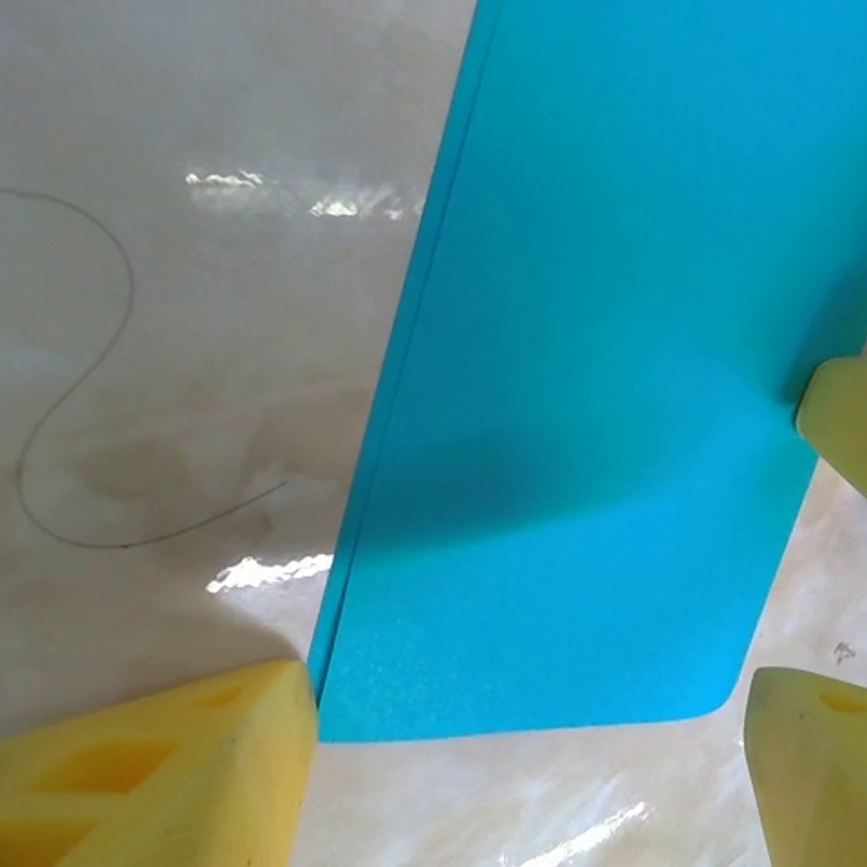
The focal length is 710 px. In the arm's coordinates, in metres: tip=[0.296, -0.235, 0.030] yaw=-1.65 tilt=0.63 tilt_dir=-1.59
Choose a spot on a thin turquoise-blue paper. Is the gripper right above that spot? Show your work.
Thin turquoise-blue paper: pixel (674, 194)
Going straight down, the gripper lands at: (466, 632)
Gap right in the picture ≈ 0.035 m
Gap up in the picture ≈ 0.061 m
Picture right, in the arm's axes = (cos(yaw), sin(yaw)) = (cos(-1.65), sin(-1.65)) = (-0.079, -0.997)
Picture up, in the arm's axes = (-sin(yaw), cos(yaw)) = (0.997, -0.079)
Move = gap right * picture right + gap up * picture up = 0.035 * (-0.079, -0.997) + 0.061 * (0.997, -0.079) = (0.058, -0.040) m
New position = tip + move = (0.296, -0.235) + (0.058, -0.040) = (0.354, -0.275) m
Distance to move = sqrt(0.058^2 + (-0.040)^2) = 0.070 m
Lined up (within 0.02 m)? 0.070 >= 0.02, so no
